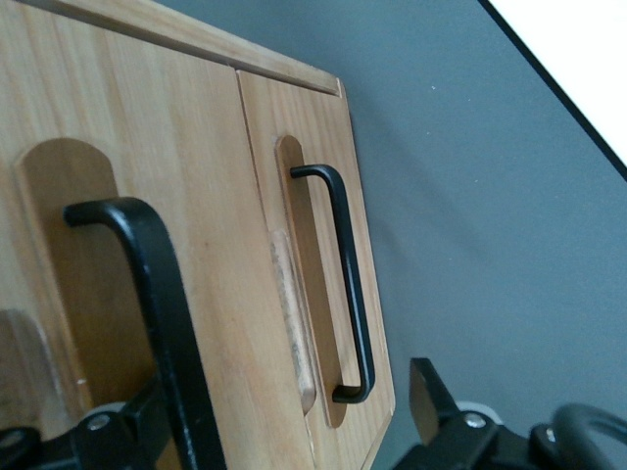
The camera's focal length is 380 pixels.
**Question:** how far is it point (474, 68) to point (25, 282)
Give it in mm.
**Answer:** 325 mm.

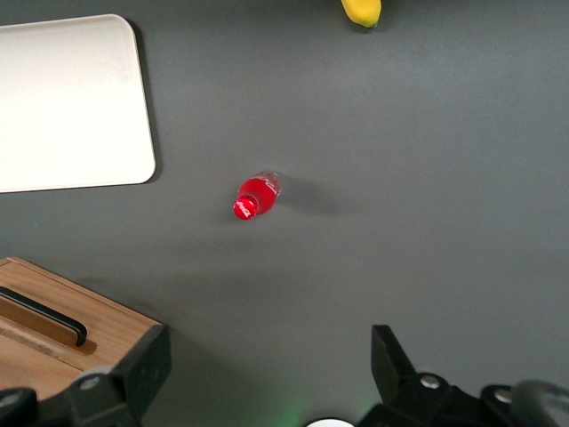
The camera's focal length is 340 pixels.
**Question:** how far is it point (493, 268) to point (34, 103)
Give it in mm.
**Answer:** 845 mm.

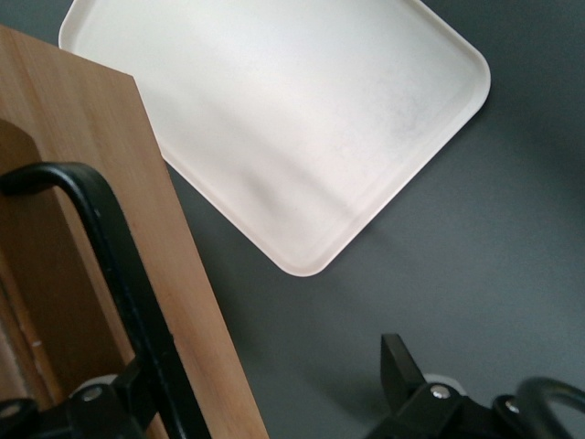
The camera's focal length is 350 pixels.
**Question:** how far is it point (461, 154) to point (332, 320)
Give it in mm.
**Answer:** 211 mm.

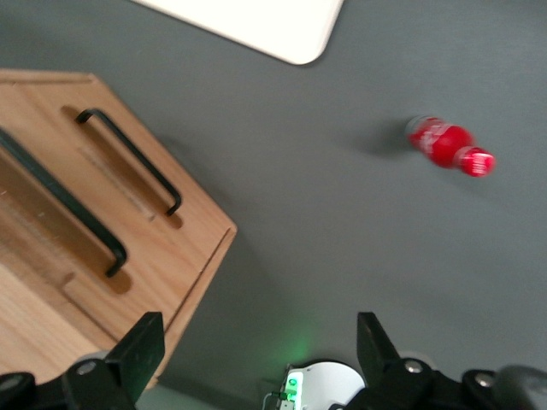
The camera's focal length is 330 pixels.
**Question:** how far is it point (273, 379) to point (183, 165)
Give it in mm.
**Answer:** 511 mm.

